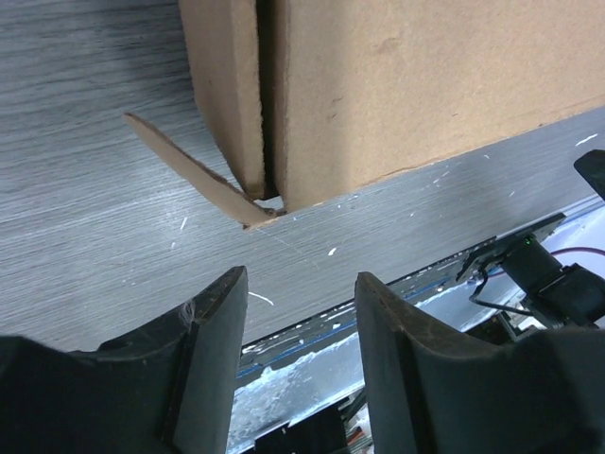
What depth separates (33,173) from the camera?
0.14 metres

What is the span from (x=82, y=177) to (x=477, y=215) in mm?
374

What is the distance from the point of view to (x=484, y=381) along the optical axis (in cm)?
4.7

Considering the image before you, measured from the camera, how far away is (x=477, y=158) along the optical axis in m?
0.30

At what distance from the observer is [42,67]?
0.11 m

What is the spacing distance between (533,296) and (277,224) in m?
0.43

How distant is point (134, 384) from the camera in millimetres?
52

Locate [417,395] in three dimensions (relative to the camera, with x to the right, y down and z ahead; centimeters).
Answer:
(2.1, 3.0, 6.7)

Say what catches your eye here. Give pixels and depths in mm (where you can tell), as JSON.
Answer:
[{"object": "bench", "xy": [86, 236], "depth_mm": 172}, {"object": "box", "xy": [406, 86]}]

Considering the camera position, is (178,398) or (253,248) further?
(253,248)

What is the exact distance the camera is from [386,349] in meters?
0.09

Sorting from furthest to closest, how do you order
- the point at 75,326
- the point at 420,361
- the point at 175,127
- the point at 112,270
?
the point at 75,326 > the point at 112,270 > the point at 175,127 > the point at 420,361

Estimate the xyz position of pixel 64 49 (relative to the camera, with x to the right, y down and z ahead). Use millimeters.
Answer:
(-74, -55, 113)

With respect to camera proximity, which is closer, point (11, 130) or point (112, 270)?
point (11, 130)

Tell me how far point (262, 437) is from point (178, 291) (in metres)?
0.63

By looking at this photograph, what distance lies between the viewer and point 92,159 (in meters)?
0.14

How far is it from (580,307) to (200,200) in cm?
48.7

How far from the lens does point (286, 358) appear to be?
1.450 ft
